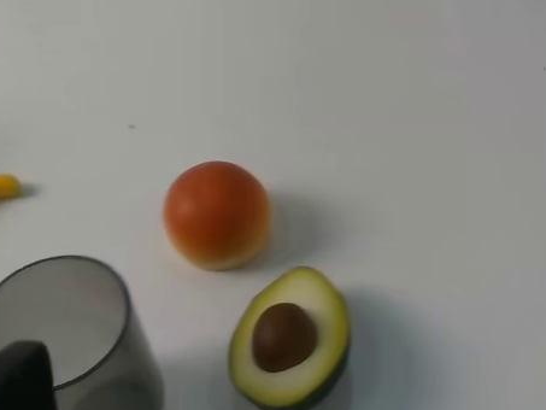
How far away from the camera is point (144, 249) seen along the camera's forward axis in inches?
18.64

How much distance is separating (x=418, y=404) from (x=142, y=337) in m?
0.149

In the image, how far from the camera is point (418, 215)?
1.552 feet

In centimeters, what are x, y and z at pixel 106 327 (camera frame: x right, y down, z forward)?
(-8.1, 5.9, 36.8)

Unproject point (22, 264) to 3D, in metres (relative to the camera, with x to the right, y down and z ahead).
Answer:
(-0.156, 0.037, 0.474)

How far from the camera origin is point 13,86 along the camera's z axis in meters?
0.590

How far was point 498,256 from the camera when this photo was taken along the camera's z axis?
0.448 metres

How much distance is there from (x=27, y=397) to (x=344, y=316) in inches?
10.82

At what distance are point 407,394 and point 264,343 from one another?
86mm

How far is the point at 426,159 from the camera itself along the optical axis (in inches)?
19.87

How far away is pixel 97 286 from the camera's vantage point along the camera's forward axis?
1.152ft

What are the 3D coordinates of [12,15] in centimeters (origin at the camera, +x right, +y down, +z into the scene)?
(-22.7, -16.6, 65.5)

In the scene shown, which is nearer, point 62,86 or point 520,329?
point 520,329

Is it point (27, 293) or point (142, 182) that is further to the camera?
point (142, 182)

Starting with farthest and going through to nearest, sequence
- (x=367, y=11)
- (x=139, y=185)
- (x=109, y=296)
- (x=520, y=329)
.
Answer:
1. (x=367, y=11)
2. (x=139, y=185)
3. (x=520, y=329)
4. (x=109, y=296)

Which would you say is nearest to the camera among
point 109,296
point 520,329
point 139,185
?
point 109,296

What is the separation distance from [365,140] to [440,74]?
9.4cm

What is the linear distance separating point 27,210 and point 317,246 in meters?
0.197

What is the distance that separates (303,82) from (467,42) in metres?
0.140

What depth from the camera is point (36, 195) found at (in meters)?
0.511

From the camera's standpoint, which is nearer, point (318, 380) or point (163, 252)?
point (318, 380)

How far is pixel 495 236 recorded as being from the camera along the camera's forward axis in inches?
18.02

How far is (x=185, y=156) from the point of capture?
52.5 centimetres
